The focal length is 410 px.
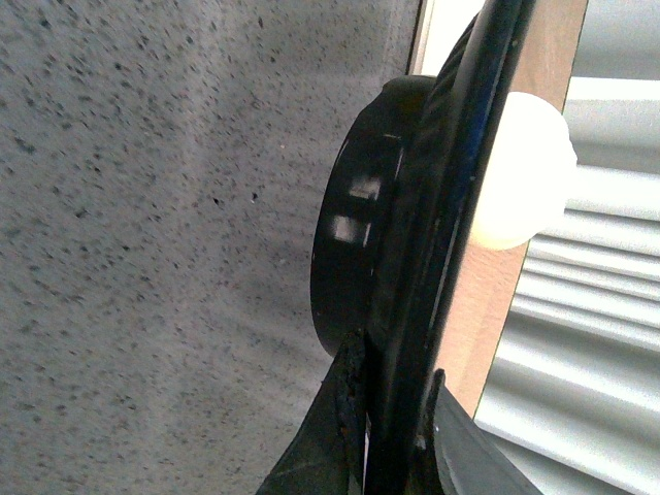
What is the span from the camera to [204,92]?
0.151m

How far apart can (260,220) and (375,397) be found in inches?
5.32

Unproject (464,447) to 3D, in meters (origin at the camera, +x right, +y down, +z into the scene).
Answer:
(0.021, 0.030, 0.064)

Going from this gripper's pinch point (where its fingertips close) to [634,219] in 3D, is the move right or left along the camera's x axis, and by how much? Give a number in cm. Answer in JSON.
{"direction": "right", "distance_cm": 35.3}

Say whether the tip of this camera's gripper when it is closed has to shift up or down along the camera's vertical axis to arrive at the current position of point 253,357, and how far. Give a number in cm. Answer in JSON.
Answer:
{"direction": "down", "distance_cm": 3.1}

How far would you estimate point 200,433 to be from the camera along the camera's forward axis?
187 millimetres

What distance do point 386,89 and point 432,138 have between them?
0.062m

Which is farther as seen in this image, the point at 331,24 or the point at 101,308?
the point at 331,24

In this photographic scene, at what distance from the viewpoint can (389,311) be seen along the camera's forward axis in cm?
7.4

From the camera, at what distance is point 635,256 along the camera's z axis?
480 millimetres

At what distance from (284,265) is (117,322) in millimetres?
95

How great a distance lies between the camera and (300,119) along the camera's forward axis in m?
0.204

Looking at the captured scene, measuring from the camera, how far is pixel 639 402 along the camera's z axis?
0.487 metres

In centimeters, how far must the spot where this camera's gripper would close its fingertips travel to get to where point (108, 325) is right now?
8.9

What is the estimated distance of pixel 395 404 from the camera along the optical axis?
65 millimetres

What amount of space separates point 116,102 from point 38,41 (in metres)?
0.023

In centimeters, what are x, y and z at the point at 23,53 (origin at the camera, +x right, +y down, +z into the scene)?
(-7.6, -4.9, 10.1)

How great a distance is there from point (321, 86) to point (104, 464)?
0.632 feet

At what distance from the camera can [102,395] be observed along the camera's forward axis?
0.455 feet

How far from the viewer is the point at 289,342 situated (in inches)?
9.39

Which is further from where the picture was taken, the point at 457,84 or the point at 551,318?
the point at 551,318

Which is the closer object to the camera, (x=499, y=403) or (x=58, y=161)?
(x=58, y=161)

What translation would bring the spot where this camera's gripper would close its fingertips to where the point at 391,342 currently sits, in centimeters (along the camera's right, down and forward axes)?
(0.2, -0.7, -3.2)

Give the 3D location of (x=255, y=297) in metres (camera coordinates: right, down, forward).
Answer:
(-0.037, 0.022, 0.202)

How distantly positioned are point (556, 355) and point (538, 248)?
15.0cm

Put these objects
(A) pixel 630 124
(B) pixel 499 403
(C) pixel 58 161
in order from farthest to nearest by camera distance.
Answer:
(B) pixel 499 403 > (A) pixel 630 124 > (C) pixel 58 161

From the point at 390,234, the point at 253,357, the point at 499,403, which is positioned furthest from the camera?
the point at 499,403
